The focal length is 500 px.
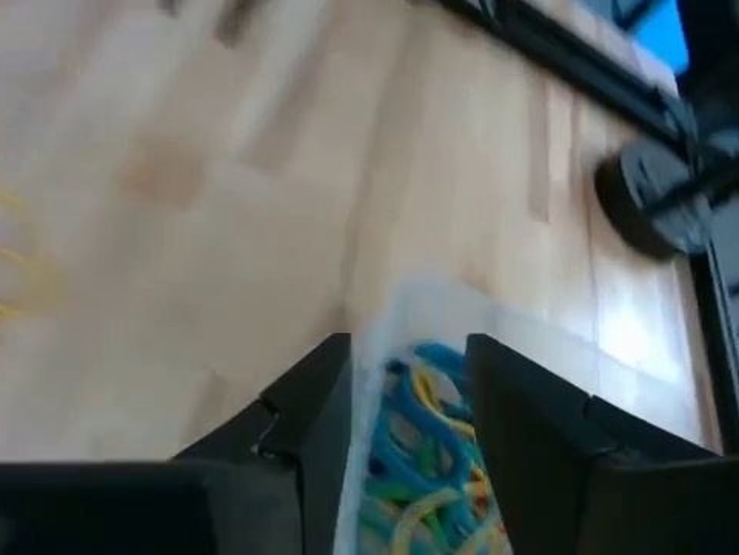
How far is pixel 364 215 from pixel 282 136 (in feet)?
0.247

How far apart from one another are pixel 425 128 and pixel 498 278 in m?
0.134

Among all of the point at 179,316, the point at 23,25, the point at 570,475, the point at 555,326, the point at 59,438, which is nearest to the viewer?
the point at 570,475

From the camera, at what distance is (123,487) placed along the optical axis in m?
0.033

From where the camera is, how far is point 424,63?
437 mm

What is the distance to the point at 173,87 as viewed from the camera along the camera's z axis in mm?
312

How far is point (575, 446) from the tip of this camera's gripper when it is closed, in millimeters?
47

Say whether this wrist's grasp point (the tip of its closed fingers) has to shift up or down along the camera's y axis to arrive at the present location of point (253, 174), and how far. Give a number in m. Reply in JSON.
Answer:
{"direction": "up", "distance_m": 0.082}

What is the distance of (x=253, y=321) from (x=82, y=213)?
10.3 cm

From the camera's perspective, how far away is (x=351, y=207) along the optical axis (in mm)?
336

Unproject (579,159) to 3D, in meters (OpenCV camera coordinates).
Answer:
(0.206, -0.116, 0.487)

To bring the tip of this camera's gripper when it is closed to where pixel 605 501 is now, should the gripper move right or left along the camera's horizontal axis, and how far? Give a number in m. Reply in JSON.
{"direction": "right", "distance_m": 0.016}

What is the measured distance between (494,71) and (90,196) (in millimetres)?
382

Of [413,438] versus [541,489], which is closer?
[541,489]

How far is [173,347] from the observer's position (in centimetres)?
25.0

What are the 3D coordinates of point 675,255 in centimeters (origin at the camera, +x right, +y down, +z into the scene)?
(28.5, -2.1, 46.1)

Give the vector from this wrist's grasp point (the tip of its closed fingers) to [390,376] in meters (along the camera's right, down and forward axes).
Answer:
(0.000, 0.034, 0.157)

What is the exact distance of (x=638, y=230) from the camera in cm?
45.3

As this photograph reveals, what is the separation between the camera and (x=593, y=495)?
6.1 centimetres

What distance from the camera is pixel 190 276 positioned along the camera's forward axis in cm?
26.8

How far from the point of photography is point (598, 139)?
0.518m

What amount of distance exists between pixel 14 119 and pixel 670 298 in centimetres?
51.6

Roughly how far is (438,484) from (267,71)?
28.8cm

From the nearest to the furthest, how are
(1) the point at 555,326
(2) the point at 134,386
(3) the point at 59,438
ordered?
(3) the point at 59,438
(2) the point at 134,386
(1) the point at 555,326

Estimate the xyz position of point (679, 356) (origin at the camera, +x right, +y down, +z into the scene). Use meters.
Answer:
(0.270, 0.069, 0.431)

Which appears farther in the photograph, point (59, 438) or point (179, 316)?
point (179, 316)
